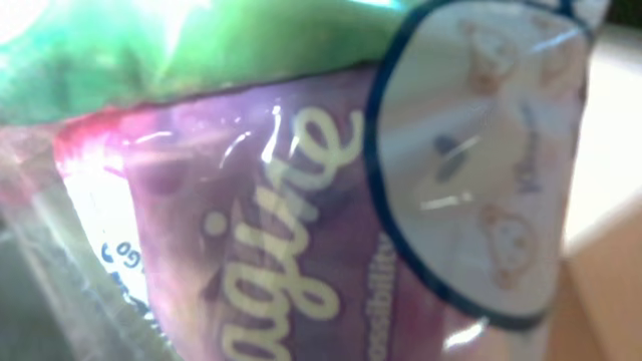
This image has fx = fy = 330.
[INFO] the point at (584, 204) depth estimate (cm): 61.1
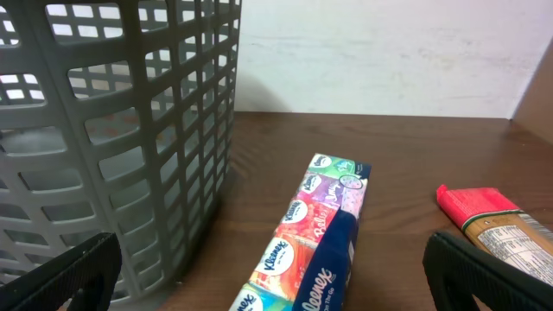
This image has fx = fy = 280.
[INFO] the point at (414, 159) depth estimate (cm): 47.5
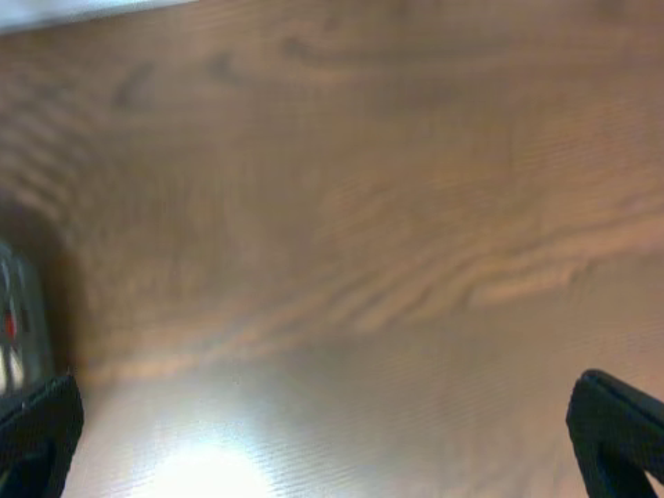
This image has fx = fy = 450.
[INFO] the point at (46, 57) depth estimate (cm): 42.9
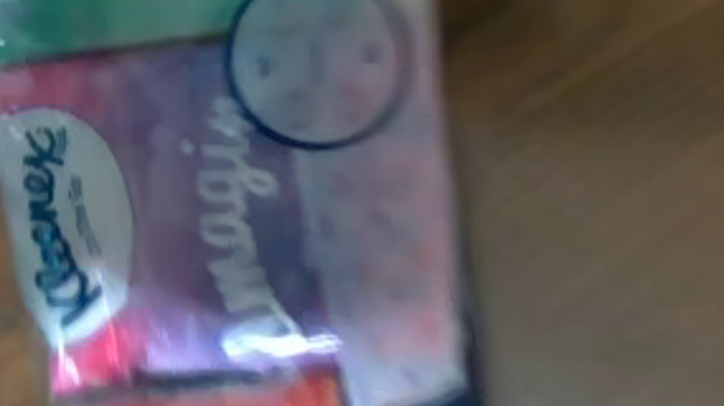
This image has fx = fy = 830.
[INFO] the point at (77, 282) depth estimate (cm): 12.9
